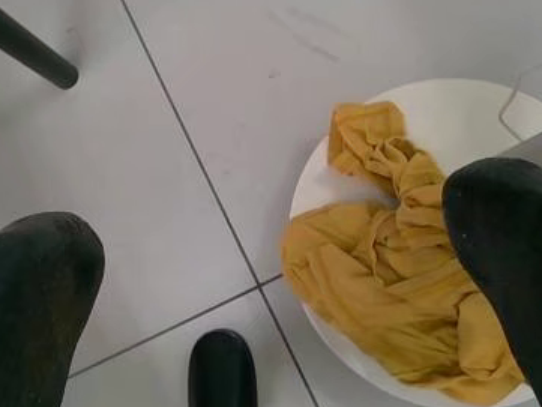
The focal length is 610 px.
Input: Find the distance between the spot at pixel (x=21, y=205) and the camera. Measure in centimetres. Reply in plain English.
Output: 65.0 cm, roughly.
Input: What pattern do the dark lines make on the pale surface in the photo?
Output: A tile grid
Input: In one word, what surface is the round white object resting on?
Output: Floor
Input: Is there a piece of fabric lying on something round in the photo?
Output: Yes, a crumpled piece of fabric is lying on a round white object.
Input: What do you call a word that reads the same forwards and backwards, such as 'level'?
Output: A palindrome
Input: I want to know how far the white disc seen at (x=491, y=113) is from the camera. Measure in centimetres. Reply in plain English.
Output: The camera is 65.0 cm from the white disc seen at (x=491, y=113).
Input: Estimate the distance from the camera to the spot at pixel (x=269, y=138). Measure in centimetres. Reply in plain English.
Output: Approximately 66.3 cm.
